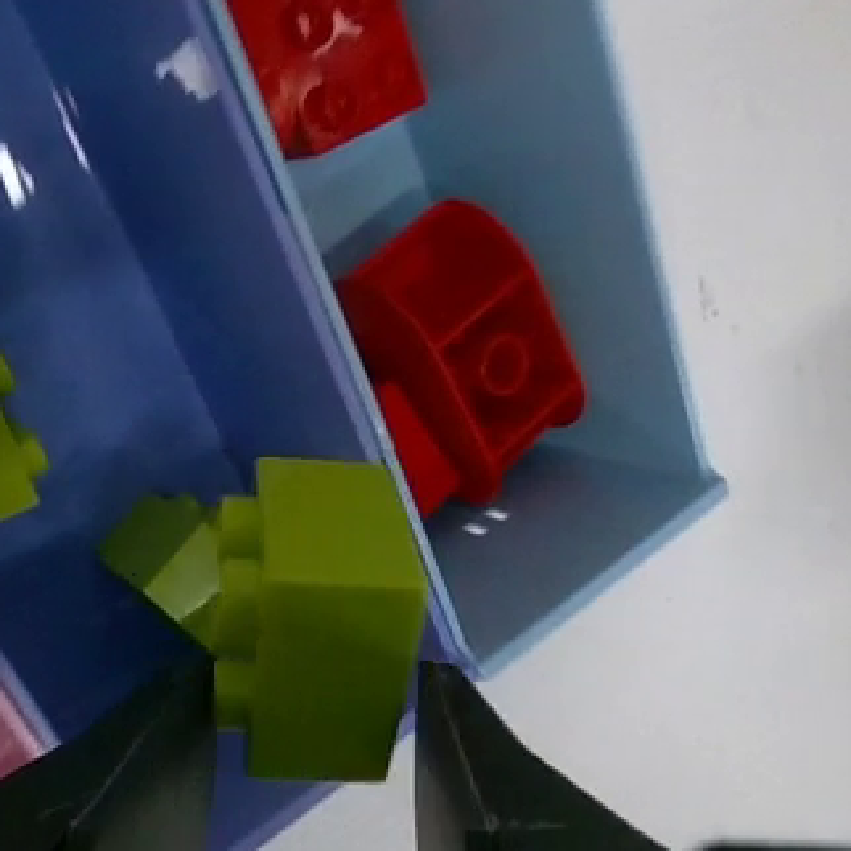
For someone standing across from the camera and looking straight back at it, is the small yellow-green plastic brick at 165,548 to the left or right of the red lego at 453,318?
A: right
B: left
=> A
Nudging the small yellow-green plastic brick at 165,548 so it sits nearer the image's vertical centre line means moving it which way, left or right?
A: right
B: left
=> A
